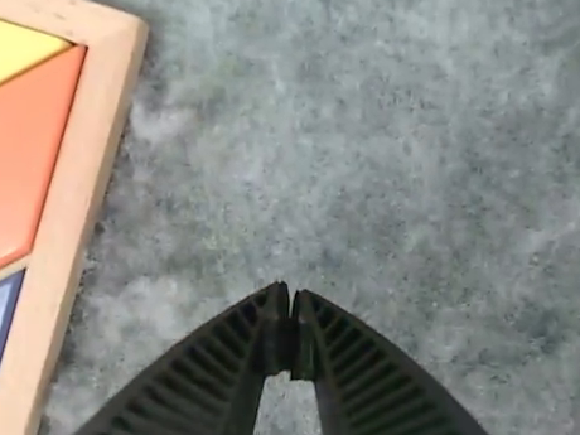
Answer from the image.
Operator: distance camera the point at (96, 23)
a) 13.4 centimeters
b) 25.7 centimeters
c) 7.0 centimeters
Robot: a
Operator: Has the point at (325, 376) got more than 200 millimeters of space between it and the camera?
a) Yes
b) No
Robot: b
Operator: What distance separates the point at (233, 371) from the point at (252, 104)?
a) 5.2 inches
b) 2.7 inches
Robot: b
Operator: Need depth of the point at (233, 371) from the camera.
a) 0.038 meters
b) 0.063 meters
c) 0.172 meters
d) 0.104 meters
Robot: d
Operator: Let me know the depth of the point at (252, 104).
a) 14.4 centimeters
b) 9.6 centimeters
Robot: a
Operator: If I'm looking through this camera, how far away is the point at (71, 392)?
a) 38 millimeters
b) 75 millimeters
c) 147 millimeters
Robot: c
